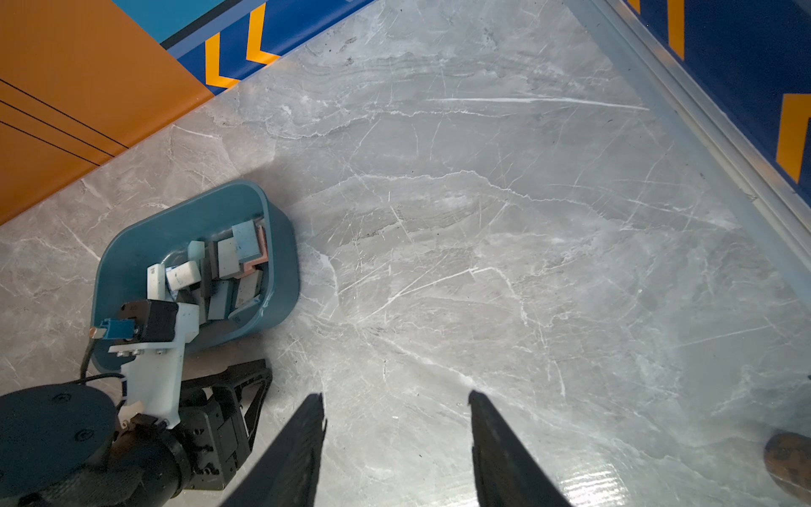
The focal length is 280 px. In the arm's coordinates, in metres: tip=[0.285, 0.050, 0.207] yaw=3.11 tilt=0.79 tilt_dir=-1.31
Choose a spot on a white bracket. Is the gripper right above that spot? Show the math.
White bracket: at (153, 377)
Going straight down, the gripper lands at: (454, 363)
Gap right in the image ≈ -0.228 m
Gap up in the image ≈ -0.008 m
Image right, in the arm's axes = (cos(yaw), sin(yaw)) = (cos(3.11), sin(3.11)) = (-1.000, 0.032)
Image up, in the arm's axes = (-sin(yaw), cos(yaw)) = (-0.032, -1.000)
Move = gap right × image right + gap up × image up = -0.228 × (-1.000, 0.032) + (-0.008) × (-0.032, -1.000) = (0.228, 0.001) m
Target = tip + move = (0.285, 0.050) + (0.228, 0.001) = (0.513, 0.051) m
Length of the move = √(0.228² + 0.001²) = 0.228 m
Lined up (within 0.02 m)? 0.228 ≥ 0.02, so no
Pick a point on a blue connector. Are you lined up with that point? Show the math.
Blue connector: at (117, 328)
Going straight down, the gripper lands at: (454, 363)
Gap right in the image ≈ -0.245 m
Gap up in the image ≈ 0.026 m
Image right, in the arm's axes = (cos(yaw), sin(yaw)) = (cos(3.11), sin(3.11)) = (-1.000, 0.032)
Image up, in the arm's axes = (-sin(yaw), cos(yaw)) = (-0.032, -1.000)
Move = gap right × image right + gap up × image up = -0.245 × (-1.000, 0.032) + 0.026 × (-0.032, -1.000) = (0.244, -0.034) m
Target = tip + move = (0.285, 0.050) + (0.244, -0.034) = (0.529, 0.016) m
Length of the move = √(0.244² + (-0.034)²) = 0.246 m
Lined up (within 0.02 m)? 0.246 ≥ 0.02, so no
